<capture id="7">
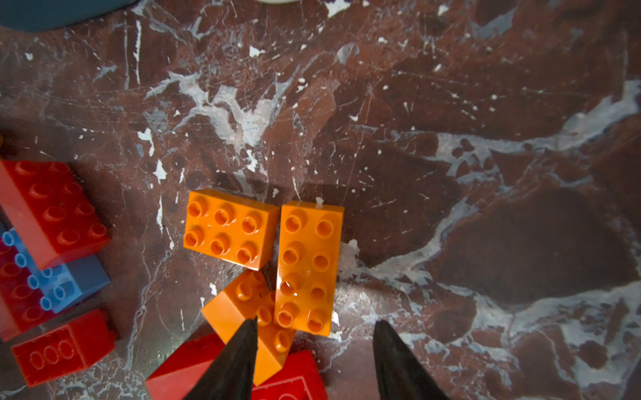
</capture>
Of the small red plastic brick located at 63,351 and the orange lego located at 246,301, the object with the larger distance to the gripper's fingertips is the small red plastic brick.
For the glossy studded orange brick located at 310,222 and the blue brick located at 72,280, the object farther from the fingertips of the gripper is the blue brick.
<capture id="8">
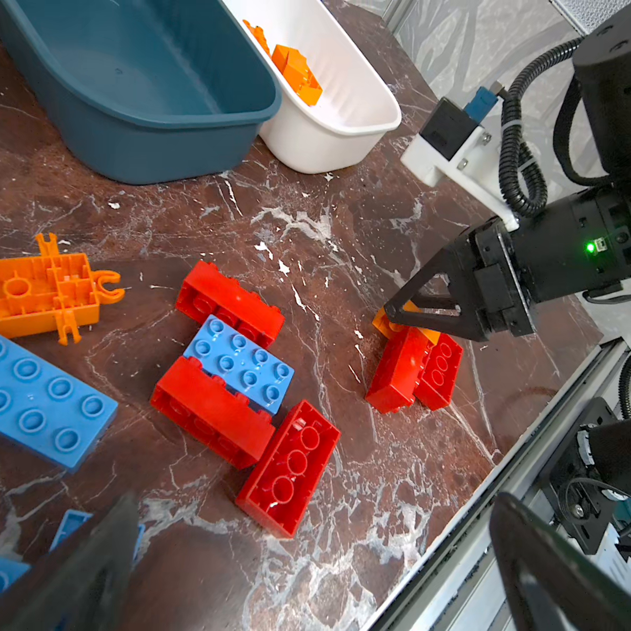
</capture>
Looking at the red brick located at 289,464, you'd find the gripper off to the right in this shot.
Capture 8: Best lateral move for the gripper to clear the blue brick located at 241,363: right.
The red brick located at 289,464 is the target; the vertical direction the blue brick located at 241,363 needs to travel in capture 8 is down.
